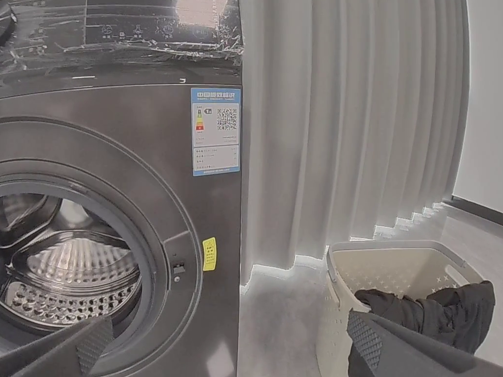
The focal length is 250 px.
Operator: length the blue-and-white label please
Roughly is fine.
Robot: 11 cm
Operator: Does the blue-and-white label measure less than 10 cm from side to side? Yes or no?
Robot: yes
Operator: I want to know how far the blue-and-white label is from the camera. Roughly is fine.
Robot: 31 cm
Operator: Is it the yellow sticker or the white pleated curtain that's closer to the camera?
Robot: the yellow sticker
